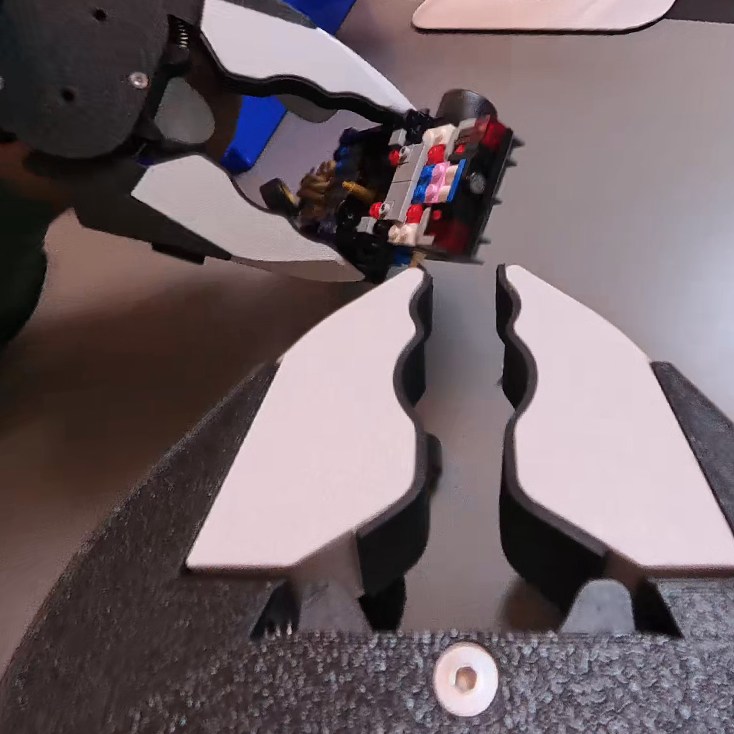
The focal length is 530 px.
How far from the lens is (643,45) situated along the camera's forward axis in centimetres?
30.2

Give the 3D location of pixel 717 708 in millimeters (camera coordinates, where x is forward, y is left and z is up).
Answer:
(46, -32, -30)

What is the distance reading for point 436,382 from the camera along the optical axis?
0.251 metres

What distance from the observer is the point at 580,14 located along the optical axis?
0.340m

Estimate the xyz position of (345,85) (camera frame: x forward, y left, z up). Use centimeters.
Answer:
(21.0, 0.7, 11.6)

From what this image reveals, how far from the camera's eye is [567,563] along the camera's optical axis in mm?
68

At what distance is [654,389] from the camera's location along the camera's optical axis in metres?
0.082

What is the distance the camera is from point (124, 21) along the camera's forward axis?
19.3 cm

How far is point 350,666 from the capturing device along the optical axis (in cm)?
5.5

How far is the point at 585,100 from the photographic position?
0.300 metres

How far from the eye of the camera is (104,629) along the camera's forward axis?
0.220ft

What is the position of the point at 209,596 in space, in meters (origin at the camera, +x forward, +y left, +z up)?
(0.068, 0.016, -0.025)
